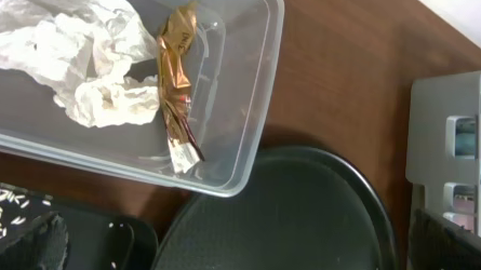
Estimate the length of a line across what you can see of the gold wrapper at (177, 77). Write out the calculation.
Physical size ≈ 15.2 cm
Opposite edges: (175, 10), (182, 171)
Size in the image = sqrt((182 - 175)^2 + (171 - 10)^2) = 161 px
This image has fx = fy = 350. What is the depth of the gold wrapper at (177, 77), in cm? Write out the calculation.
Depth = focal length * physical size / size in the image = 350 * 15.2 / 161 = 33.0 cm
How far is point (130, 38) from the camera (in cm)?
33.0
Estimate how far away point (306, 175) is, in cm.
43.1
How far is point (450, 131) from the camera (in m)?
0.508
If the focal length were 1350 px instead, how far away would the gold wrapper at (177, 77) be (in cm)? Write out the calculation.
Depth = focal length * physical size / size in the image = 1350 * 15.2 / 161 = 127.5 cm
